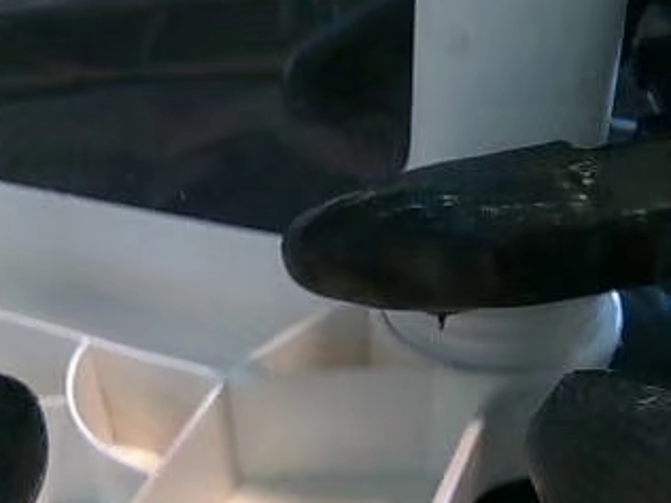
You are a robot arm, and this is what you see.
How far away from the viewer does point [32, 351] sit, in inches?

7.5 in.

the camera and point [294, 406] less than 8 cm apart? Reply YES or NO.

NO.

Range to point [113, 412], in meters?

0.196 m.

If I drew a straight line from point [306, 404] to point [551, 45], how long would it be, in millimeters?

86 mm.

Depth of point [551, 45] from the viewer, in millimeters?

166 mm.

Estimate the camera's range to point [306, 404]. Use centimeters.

18.9 cm.

